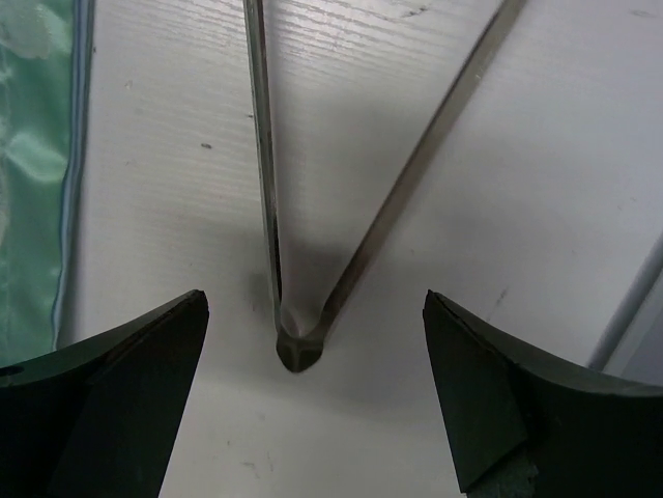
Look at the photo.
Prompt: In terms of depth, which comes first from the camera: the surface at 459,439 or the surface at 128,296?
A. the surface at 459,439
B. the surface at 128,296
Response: A. the surface at 459,439

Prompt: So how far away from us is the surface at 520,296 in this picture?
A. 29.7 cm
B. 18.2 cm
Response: B. 18.2 cm

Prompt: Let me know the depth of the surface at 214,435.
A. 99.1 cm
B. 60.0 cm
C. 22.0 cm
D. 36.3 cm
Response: C. 22.0 cm

